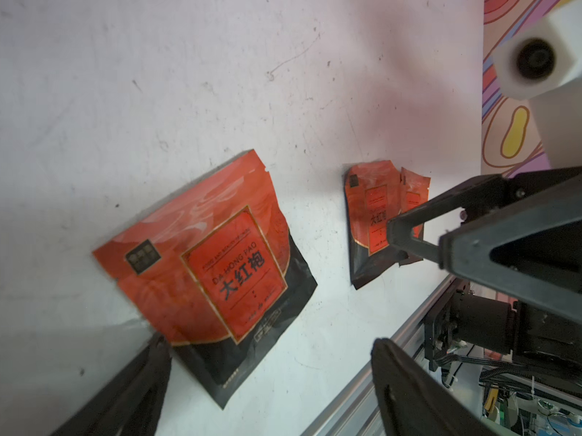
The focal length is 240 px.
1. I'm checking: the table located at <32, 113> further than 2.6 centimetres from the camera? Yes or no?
yes
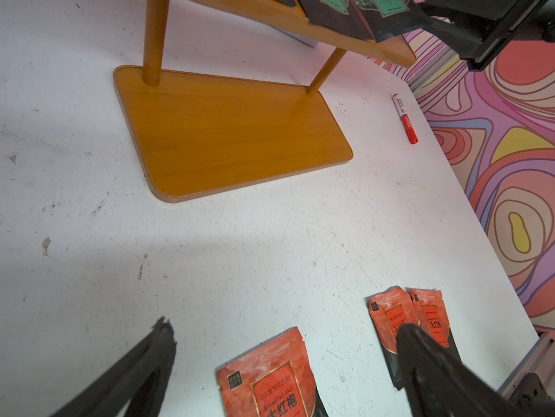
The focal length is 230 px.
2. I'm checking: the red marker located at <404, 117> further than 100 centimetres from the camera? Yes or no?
no
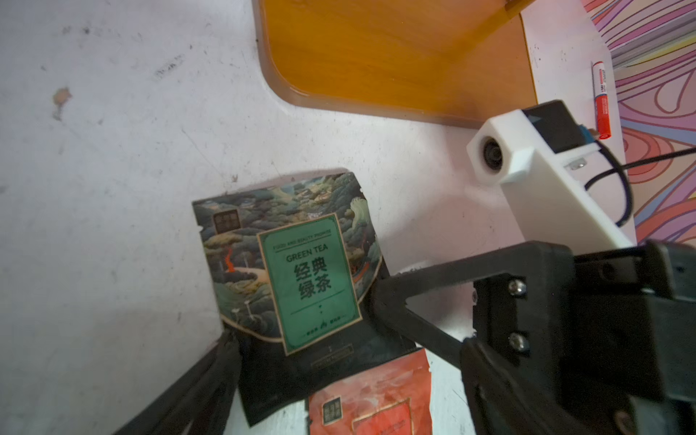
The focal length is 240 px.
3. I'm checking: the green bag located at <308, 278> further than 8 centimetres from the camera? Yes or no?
yes
